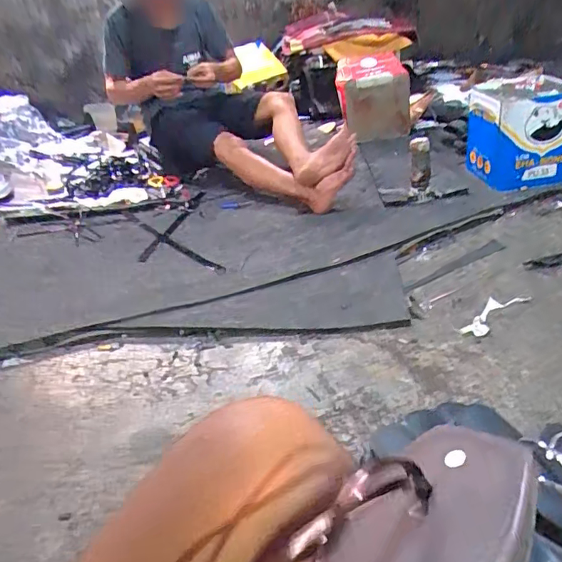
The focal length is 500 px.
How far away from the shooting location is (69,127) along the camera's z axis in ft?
6.903

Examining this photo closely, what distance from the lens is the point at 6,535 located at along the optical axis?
2.234 ft

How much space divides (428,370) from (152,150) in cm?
142.3

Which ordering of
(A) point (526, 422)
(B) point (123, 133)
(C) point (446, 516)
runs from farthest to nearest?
(B) point (123, 133)
(A) point (526, 422)
(C) point (446, 516)

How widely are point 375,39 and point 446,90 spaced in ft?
1.331

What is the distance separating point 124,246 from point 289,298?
1.648ft

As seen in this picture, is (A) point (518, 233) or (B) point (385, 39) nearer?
(A) point (518, 233)

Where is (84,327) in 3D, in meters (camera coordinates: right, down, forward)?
(-0.387, 0.090, 1.006)

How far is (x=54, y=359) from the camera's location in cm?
97.5

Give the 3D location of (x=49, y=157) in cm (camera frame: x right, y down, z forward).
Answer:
(-82.4, -44.2, 180.5)

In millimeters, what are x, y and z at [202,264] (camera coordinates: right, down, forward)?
(-190, -41, 1226)

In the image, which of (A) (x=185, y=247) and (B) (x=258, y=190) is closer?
(A) (x=185, y=247)

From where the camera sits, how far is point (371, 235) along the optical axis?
1247 mm

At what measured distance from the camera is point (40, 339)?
3.235 ft

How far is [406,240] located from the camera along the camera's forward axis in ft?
4.063

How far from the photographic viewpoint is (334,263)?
118.4 centimetres

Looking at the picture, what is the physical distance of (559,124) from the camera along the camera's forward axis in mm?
1284

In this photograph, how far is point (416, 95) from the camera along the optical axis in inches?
84.88

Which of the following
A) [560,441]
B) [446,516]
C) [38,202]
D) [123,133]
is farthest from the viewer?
[123,133]

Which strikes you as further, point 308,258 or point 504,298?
point 308,258

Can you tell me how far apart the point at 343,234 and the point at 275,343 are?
0.427m

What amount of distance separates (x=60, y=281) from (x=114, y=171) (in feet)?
2.281

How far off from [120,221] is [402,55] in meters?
1.654
